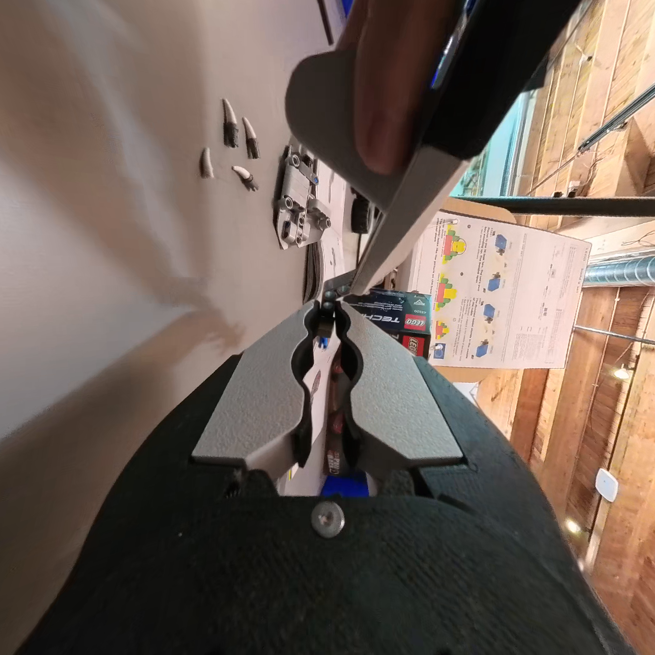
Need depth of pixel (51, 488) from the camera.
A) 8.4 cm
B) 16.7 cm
A) 8.4 cm
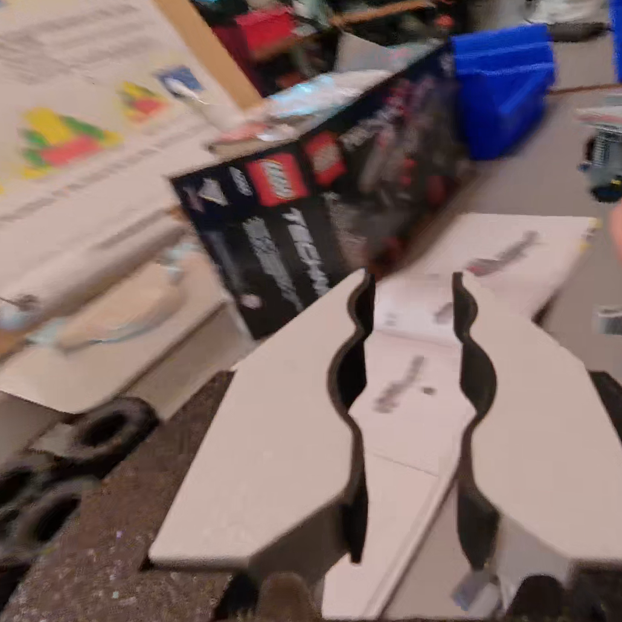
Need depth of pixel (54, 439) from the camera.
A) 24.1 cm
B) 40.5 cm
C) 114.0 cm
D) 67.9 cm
B) 40.5 cm
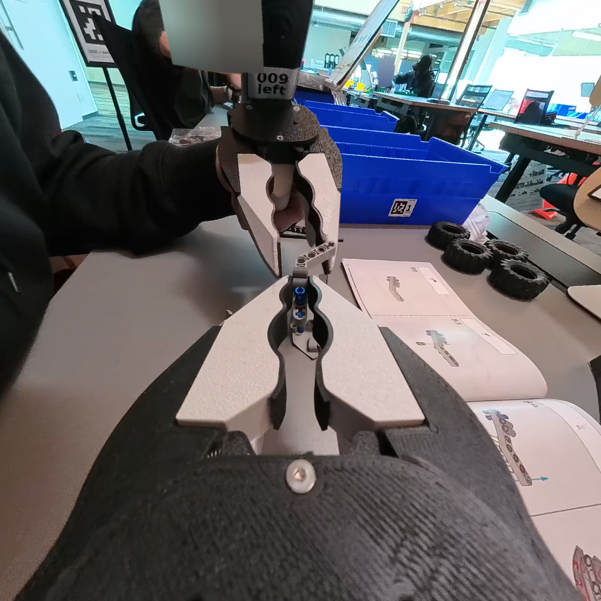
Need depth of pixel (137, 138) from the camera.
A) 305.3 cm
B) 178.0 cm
A) 305.3 cm
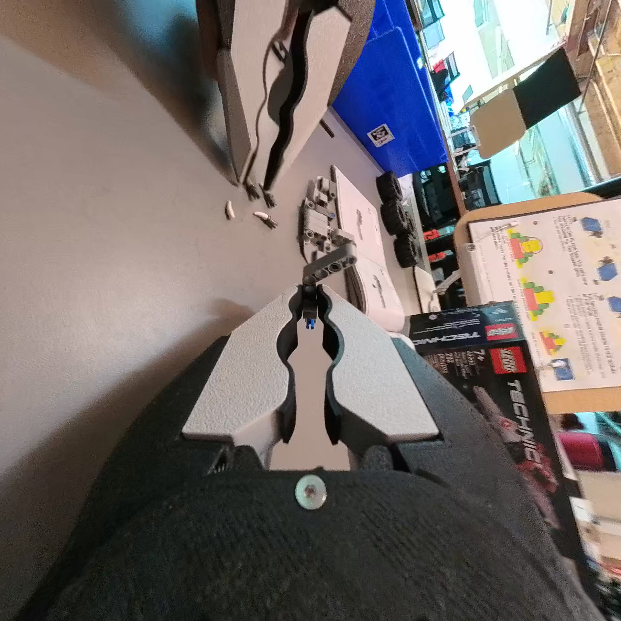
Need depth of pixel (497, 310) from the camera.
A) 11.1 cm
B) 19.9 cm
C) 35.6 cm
C) 35.6 cm
